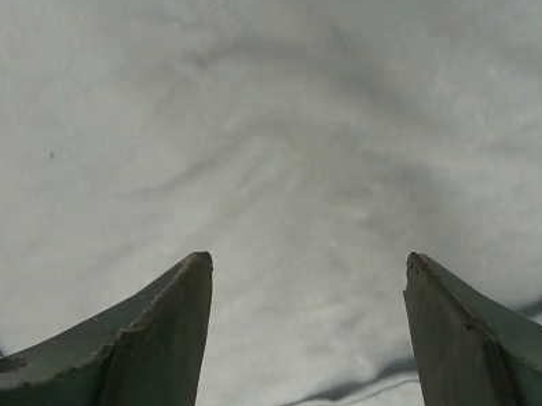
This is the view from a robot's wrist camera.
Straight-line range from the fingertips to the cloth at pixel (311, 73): 136 millimeters.
